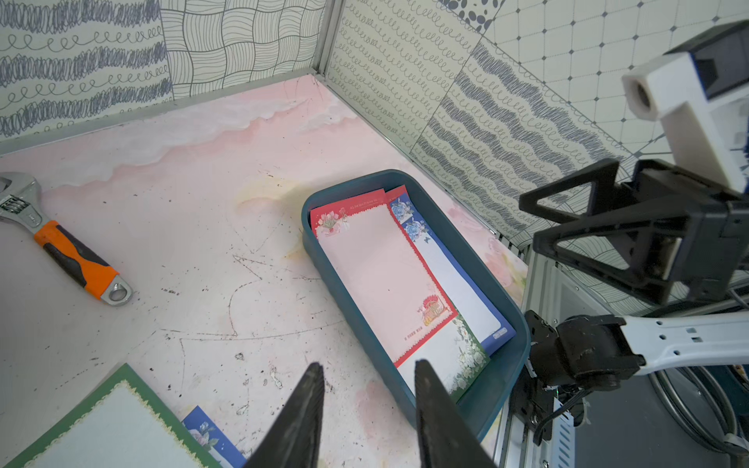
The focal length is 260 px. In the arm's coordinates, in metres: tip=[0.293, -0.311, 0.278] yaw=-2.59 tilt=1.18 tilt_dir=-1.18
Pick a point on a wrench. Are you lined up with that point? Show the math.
Wrench: pixel (76, 259)
Where the gripper would land if it went straight down: (282, 427)
Error right in the picture ≈ -0.242 m
Error up in the picture ≈ 0.129 m
Picture right, in the arm's axes = (cos(yaw), sin(yaw)) = (cos(-2.59), sin(-2.59)) = (-0.852, -0.524)
Picture up, in the arm's axes = (-sin(yaw), cos(yaw)) = (0.524, -0.852)
Move = error right × picture right + error up × picture up = -0.242 × (-0.852, -0.524) + 0.129 × (0.524, -0.852) = (0.274, 0.017) m
Target = tip + move = (0.293, -0.311) + (0.274, 0.017) = (0.567, -0.294) m
Length of the move = √(0.274² + 0.017²) = 0.275 m
Lined up (within 0.02 m)? 0.275 ≥ 0.02, so no
